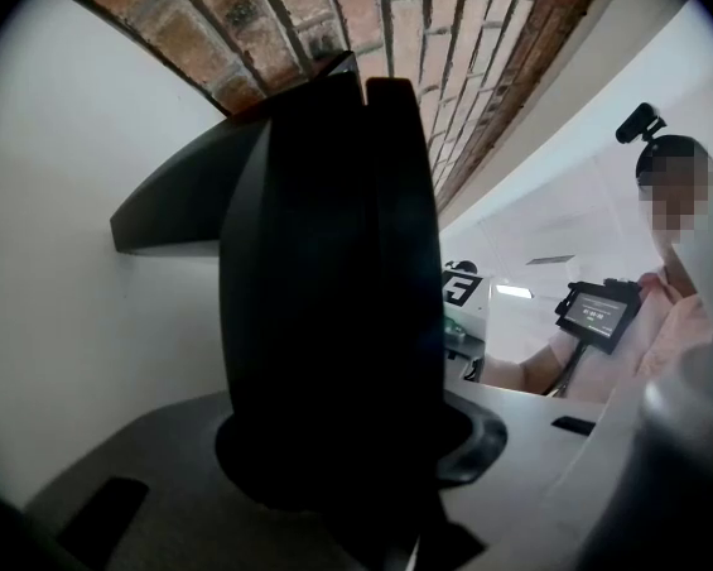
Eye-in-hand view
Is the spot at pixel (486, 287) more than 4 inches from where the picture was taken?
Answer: yes
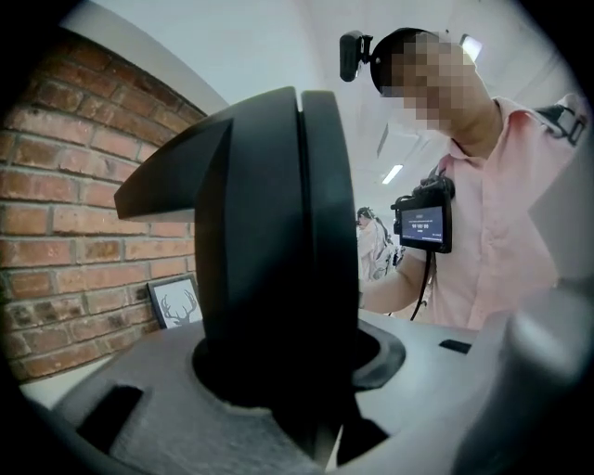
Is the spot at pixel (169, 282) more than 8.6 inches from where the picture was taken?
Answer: yes
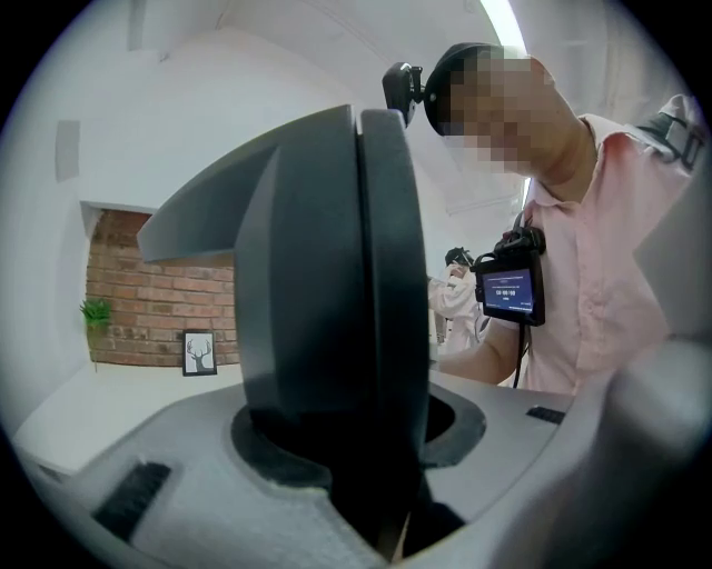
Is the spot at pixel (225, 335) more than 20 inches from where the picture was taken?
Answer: yes
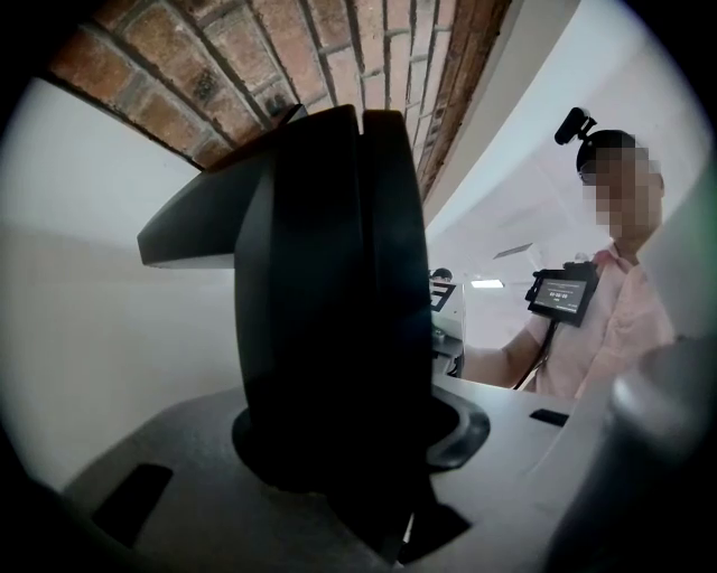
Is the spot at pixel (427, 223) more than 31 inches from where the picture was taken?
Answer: yes
